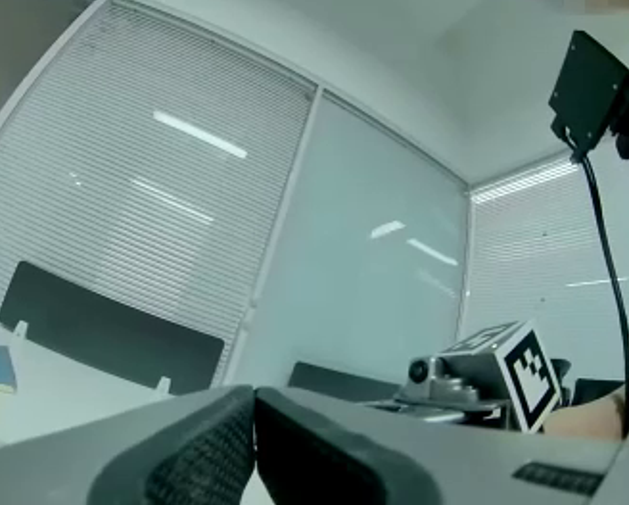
Q1. Work out how far the point at (x=348, y=20) is from the camera's viewpoint.
A1. 1.66 m

Q2. Work out how far the point at (x=438, y=346) is from the camera's viewpoint.
A2. 1.61 m

Q3. Work out how far the point at (x=25, y=335) is from the camera's viewpoint.
A3. 0.65 m

Q4. Work out how far the point at (x=349, y=22) is from the camera's viewpoint.
A4. 1.67 m

Q5. Work out how far the point at (x=367, y=171) is from the camera's viewpoint.
A5. 1.54 m

Q6. Work out how far the point at (x=162, y=277) is from the camera's viewpoint.
A6. 0.96 m

Q7. what is distance between the point at (x=190, y=383) and the point at (x=162, y=277)
A7. 0.40 m

Q8. Give the depth of the point at (x=190, y=383) relative to the camera.
A8. 0.91 m

